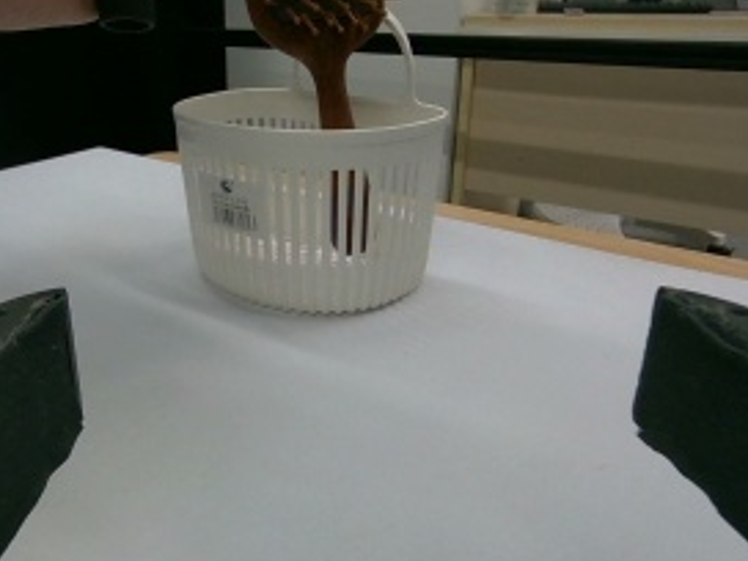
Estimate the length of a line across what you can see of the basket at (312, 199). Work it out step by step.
Physical size ≈ 15.0 cm
Opposite edges: (194, 240), (443, 136)
Apparent size = √((443 - 194)² + (240 - 136)²) = 270 px
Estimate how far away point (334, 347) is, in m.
0.297
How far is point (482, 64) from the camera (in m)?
1.411
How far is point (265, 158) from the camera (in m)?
0.288
